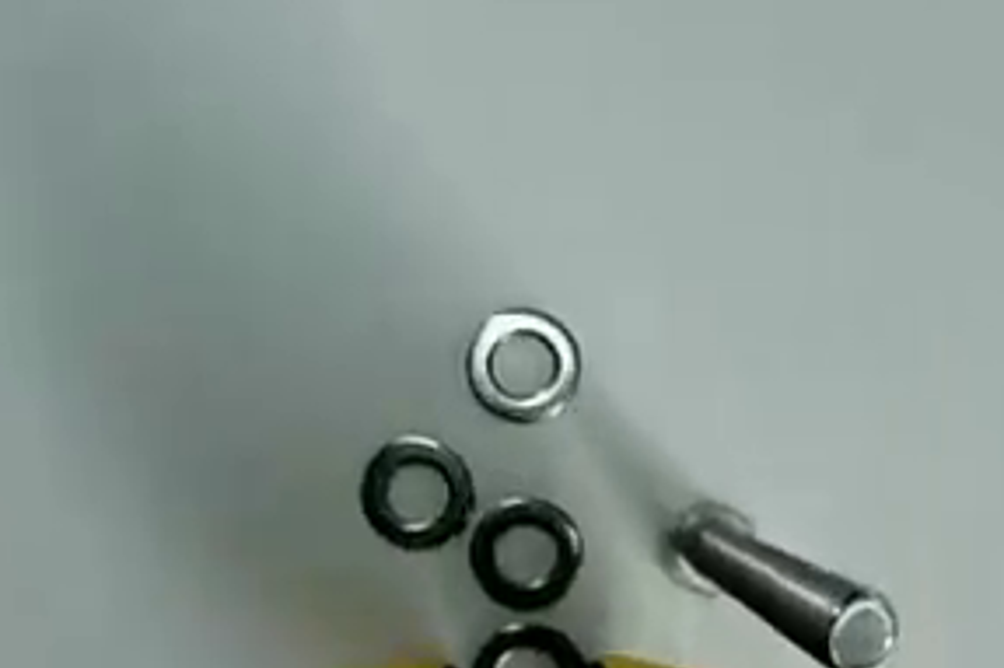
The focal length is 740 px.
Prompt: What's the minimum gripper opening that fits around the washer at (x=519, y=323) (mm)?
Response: 19 millimetres

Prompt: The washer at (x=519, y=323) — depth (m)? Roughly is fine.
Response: 0.13 metres

